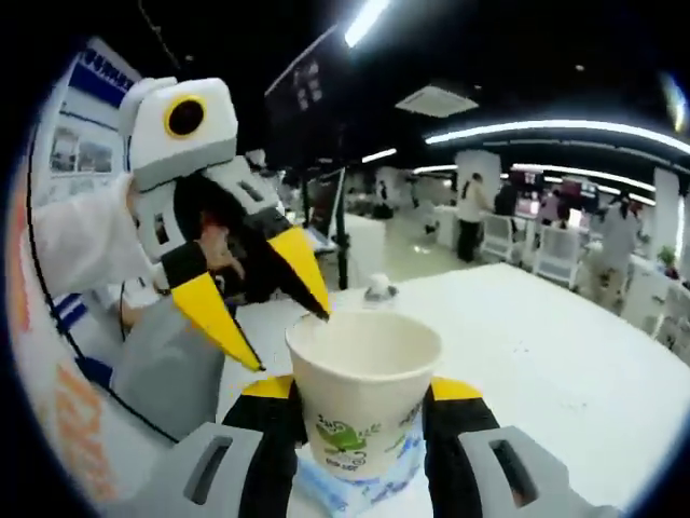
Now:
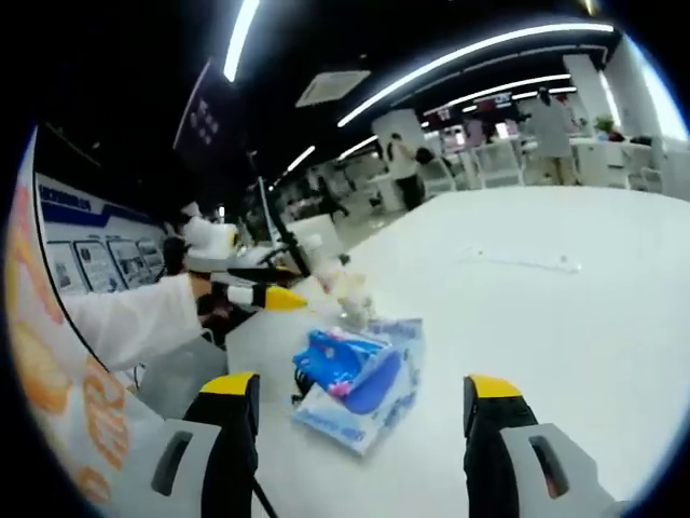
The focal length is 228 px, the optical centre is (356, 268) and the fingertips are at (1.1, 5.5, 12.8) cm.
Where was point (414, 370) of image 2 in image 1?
[416, 464]
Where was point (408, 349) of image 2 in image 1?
[420, 439]
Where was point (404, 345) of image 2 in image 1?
[419, 434]
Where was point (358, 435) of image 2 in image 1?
[341, 505]
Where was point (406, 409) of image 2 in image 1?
[394, 494]
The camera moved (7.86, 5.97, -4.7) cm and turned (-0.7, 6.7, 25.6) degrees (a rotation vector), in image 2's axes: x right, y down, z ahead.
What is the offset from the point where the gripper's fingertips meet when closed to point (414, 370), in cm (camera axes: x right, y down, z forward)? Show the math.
Match in image 1: (416, 464)
Lens distortion: too large to triangulate
Depth by eye ~ 27.3 cm
Right of the camera ~ 7.7 cm
Down from the camera ~ 13.5 cm
Offset = (right, down, depth) - fingertips = (7.7, 13.5, 27.3) - (1.1, 5.5, 12.8) = (6.6, 8.0, 14.5) cm
Between the fingers? no
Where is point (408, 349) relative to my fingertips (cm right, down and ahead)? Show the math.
Match in image 1: (420, 439)
Lens distortion: too large to triangulate
Depth by eye ~ 30.9 cm
Right of the camera ~ 7.5 cm
Down from the camera ~ 11.6 cm
Offset = (right, down, depth) - fingertips = (7.5, 11.6, 30.9) - (1.1, 5.5, 12.8) = (6.4, 6.1, 18.1) cm
Between the fingers? no
